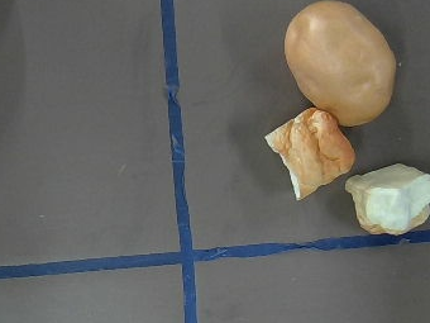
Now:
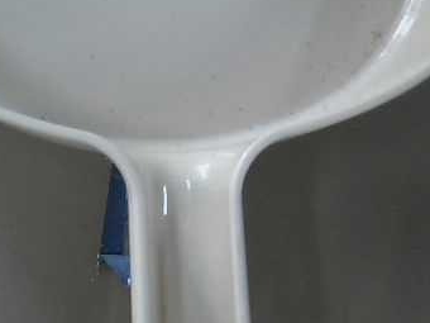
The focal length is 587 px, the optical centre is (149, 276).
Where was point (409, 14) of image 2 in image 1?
out of view
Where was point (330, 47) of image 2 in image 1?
out of view
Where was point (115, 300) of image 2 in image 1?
out of view
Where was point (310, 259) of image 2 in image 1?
out of view
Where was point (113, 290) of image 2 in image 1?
out of view
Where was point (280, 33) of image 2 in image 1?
out of view
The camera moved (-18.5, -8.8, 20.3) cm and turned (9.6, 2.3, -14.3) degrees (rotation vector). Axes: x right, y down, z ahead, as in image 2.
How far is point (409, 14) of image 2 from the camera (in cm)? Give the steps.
Match in image 1: out of view, so can't triangulate
Depth by eye ≈ 19.8 cm
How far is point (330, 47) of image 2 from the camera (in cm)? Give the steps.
Match in image 1: out of view, so can't triangulate
Depth by eye ≈ 20.3 cm
